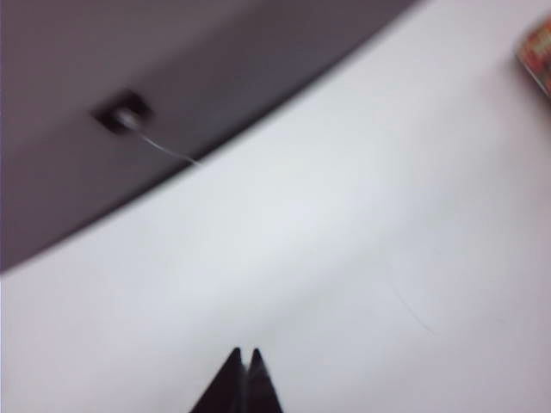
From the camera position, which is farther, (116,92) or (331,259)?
(116,92)

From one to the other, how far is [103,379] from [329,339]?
0.185 meters

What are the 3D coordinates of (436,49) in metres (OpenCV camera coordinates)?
(0.146, -0.151, 0.375)

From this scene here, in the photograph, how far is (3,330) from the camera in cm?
33.6

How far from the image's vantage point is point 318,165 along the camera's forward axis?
35.4cm

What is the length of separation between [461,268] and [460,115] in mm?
139

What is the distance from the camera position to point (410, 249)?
0.325 metres

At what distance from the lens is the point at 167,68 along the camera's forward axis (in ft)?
2.370

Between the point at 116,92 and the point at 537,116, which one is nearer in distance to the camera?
the point at 537,116

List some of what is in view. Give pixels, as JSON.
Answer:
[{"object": "thin wire", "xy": [125, 116]}]

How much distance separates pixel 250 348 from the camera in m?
0.316

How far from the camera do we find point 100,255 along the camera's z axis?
1.143ft

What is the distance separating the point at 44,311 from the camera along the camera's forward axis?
338 mm

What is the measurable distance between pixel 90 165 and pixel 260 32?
1.474ft

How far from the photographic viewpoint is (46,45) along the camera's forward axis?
550 mm

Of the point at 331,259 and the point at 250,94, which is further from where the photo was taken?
the point at 250,94

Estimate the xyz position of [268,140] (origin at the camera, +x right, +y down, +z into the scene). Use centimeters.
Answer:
(-1.4, -6.3, 36.6)

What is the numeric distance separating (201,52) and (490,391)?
68.7 cm
